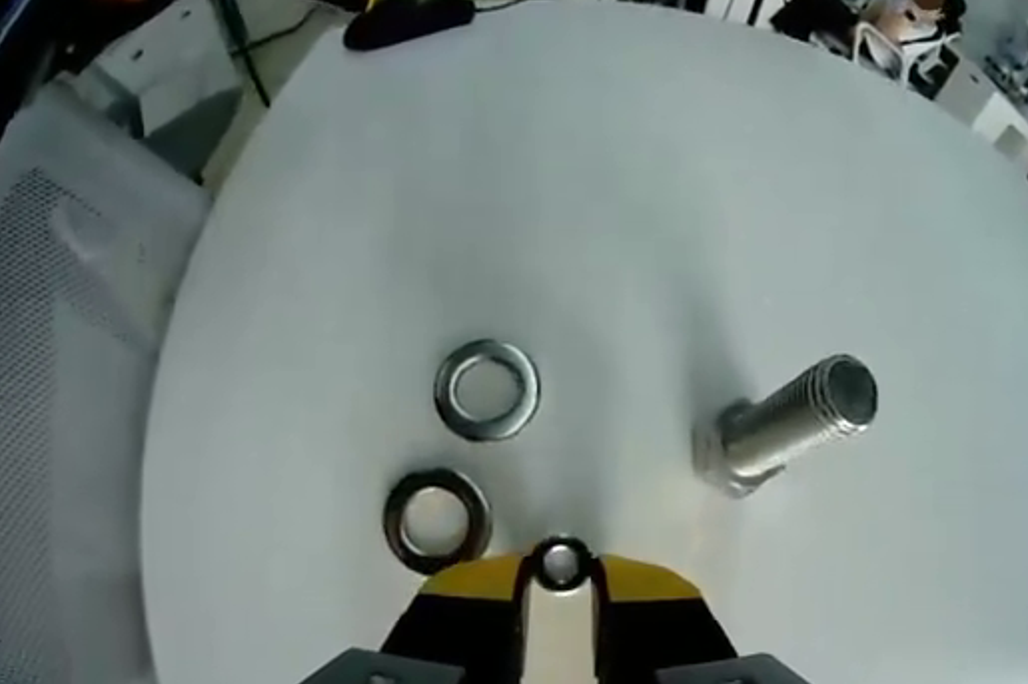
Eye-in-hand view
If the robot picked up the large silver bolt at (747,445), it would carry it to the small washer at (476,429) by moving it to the left in the frame.
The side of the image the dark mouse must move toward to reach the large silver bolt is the right.
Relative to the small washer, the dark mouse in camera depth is farther.
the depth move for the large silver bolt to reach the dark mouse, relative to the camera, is farther
